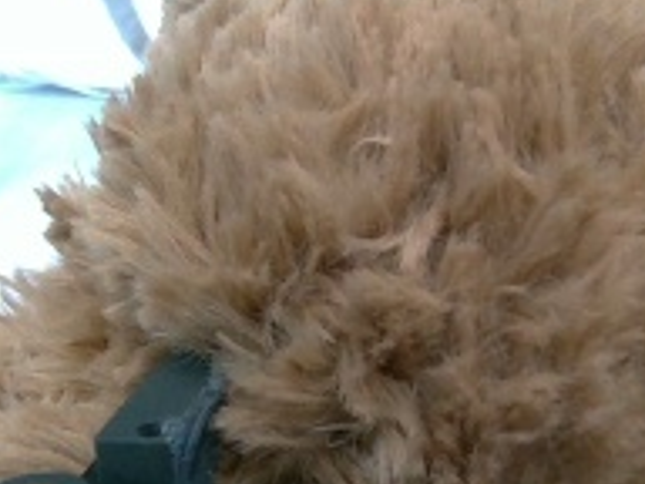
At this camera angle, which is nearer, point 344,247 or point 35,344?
point 344,247

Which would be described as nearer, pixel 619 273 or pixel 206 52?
pixel 619 273

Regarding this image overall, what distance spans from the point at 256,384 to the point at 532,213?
33 mm

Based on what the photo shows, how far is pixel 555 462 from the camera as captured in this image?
0.220 feet

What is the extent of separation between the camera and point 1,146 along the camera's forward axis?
345 millimetres

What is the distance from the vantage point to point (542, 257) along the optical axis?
0.232ft

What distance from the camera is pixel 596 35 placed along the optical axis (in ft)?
0.250

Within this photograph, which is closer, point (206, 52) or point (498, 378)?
point (498, 378)

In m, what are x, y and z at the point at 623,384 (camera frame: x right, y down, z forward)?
(0.029, 0.014, 0.067)

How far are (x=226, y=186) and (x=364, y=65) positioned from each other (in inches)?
0.77

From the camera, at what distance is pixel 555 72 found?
75mm

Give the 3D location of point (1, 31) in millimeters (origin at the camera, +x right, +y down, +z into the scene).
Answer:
(-154, -102, 396)

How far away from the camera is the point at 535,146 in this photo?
0.243 feet

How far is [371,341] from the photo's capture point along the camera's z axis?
0.238ft

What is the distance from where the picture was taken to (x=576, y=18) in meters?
0.077

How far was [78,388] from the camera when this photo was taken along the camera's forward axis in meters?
0.093

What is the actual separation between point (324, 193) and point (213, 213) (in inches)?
0.52

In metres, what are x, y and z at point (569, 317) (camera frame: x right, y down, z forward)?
(0.024, 0.007, 0.069)

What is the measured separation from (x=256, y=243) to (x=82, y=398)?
0.104 ft

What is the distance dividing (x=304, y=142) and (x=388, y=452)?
0.033m
